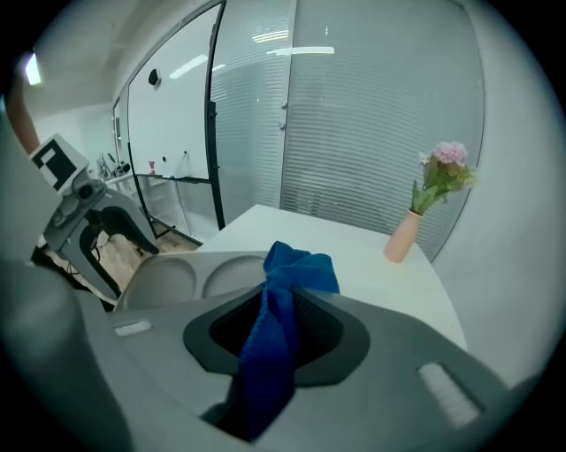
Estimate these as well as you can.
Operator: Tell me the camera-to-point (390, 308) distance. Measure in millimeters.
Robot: about 173 mm
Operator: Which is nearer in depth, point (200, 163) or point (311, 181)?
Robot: point (200, 163)
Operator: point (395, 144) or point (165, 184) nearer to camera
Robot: point (395, 144)
